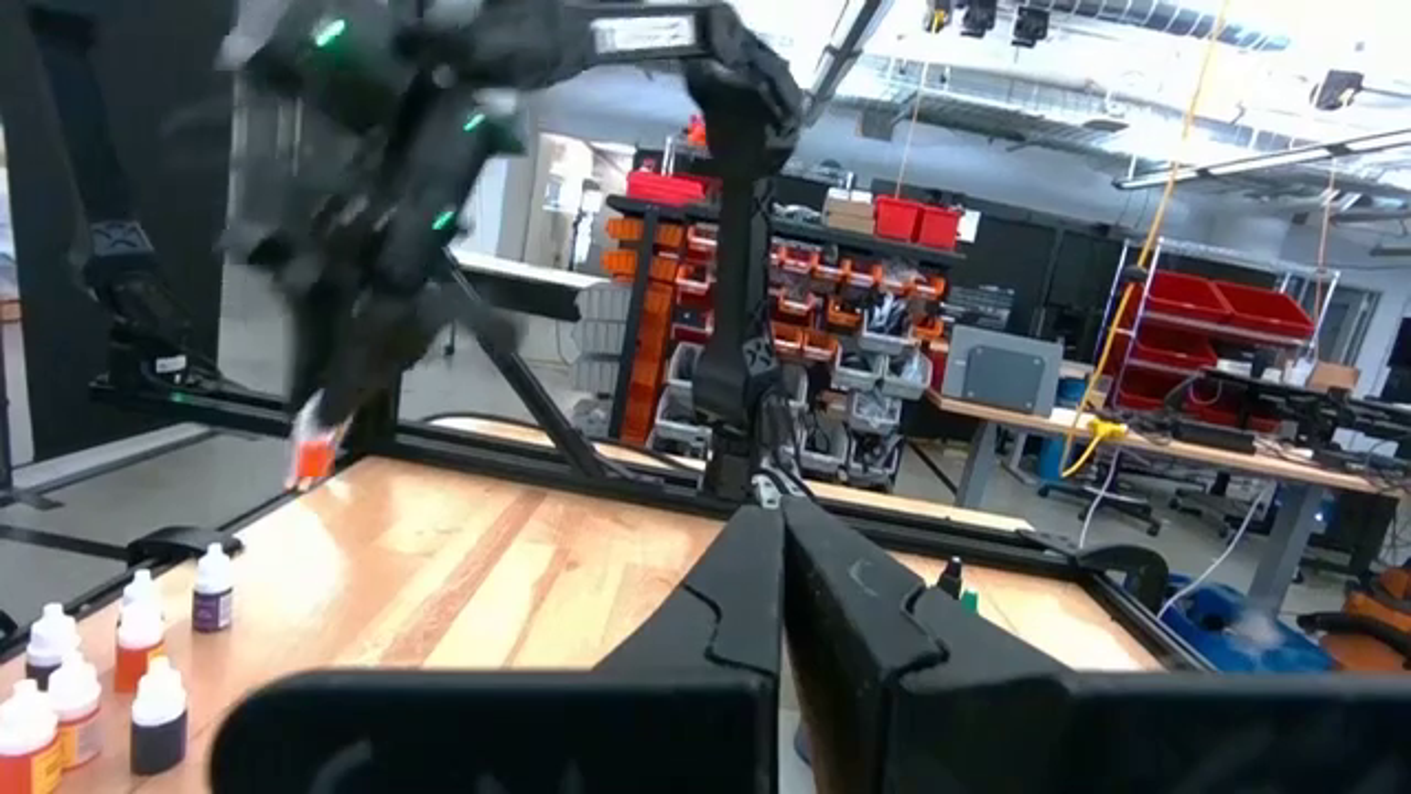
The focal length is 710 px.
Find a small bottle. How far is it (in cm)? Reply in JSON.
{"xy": [212, 603], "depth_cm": 39.2}
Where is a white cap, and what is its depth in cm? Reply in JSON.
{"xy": [159, 704], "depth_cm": 29.6}
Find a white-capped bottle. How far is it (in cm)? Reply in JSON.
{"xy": [51, 647], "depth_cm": 31.5}
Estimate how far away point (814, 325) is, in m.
2.31
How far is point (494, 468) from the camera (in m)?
0.71
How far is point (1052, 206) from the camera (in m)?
4.60
